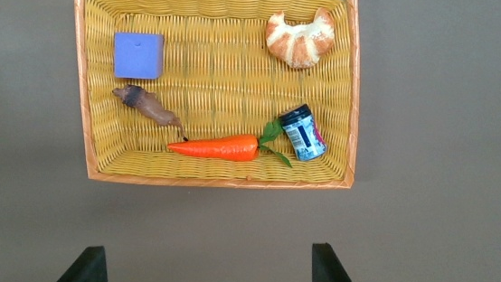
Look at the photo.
[request] Figure out whether the carrot @ (238, 147) lies left or right of the hand.
[reply] right
[request] Homework: in the wrist camera image, how far above or below the gripper axis is the croissant @ (300, 44)? Answer in centimetres. Roughly is fine.
[reply] up: 13
[request] Which way is the croissant @ (300, 44), left or right of the gripper jaws?
[reply] right
[request] What's the lateral misalignment of the small can @ (297, 121) relative to the jaws? Answer in centimetres. Roughly is fine.
[reply] right: 11
[request] if the hand moves 70 cm straight ahead, does it still fall short of the small can @ (297, 121)
[reply] no
[request] Is the yellow tray @ (222, 82) within a radius of 80 cm around the gripper fingertips?
[reply] yes
[request] Where along the depth axis is the croissant @ (300, 44), counting from the camera? Answer in centimetres. Roughly is fine. Leave out the unit.
[reply] 50
